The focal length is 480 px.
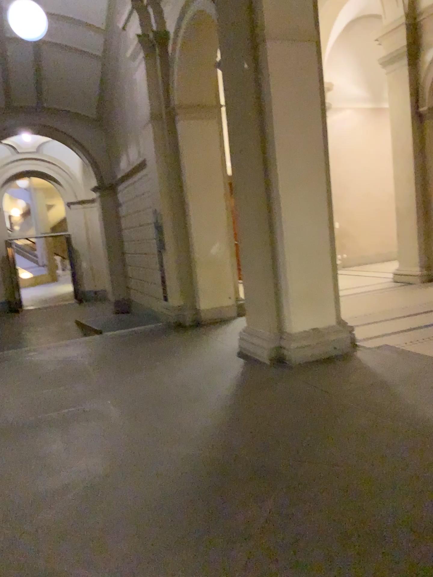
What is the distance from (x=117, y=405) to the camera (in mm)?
4023

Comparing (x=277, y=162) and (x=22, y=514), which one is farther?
(x=277, y=162)

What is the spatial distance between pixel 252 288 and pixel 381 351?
1417 mm

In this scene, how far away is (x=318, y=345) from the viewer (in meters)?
4.77

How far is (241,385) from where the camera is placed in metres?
4.27

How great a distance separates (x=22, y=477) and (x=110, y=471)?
0.54 meters

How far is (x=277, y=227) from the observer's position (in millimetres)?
4703

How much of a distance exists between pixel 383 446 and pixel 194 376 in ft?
7.14

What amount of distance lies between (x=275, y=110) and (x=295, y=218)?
106 cm

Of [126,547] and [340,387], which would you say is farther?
[340,387]

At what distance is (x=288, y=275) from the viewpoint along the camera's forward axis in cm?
475

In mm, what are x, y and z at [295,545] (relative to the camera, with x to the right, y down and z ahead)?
(346, 1141, 2074)

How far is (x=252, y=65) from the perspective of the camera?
4676 mm

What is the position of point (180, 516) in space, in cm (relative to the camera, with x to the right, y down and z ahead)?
(-17, 116, 237)

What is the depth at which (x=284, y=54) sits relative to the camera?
463cm

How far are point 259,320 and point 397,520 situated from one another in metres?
2.91

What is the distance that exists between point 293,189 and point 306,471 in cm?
285

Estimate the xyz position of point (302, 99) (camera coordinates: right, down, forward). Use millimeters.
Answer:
(849, -1793, 4688)

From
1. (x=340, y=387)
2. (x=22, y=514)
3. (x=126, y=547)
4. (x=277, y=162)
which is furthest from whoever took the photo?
(x=277, y=162)

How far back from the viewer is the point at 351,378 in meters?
4.10

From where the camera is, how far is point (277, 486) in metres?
2.54

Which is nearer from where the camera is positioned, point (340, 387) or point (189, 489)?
point (189, 489)

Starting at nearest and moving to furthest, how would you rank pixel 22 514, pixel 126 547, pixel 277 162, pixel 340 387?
pixel 126 547 < pixel 22 514 < pixel 340 387 < pixel 277 162
